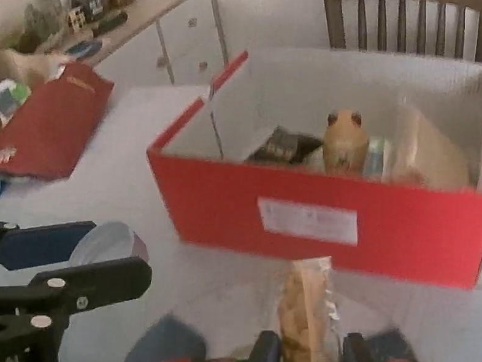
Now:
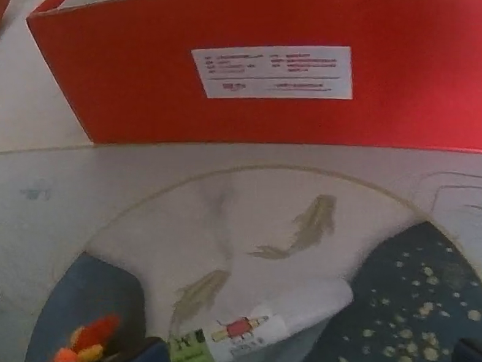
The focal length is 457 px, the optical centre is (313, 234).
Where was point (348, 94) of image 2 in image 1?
[355, 242]
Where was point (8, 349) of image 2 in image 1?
out of view
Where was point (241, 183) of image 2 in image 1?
[280, 288]
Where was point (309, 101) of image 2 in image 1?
[330, 241]
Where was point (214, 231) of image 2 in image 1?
[258, 317]
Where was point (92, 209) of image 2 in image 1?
[176, 287]
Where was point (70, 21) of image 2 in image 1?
[178, 163]
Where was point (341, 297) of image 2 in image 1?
out of view
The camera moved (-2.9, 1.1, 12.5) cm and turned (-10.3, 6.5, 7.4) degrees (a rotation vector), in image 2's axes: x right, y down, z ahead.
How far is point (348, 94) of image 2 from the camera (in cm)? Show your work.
Match in image 1: (355, 242)
Lens distortion: too large to triangulate
Depth by eye ≈ 22.5 cm
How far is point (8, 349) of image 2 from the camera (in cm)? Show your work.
Match in image 1: out of view, so can't triangulate
Depth by eye ≈ 20.6 cm
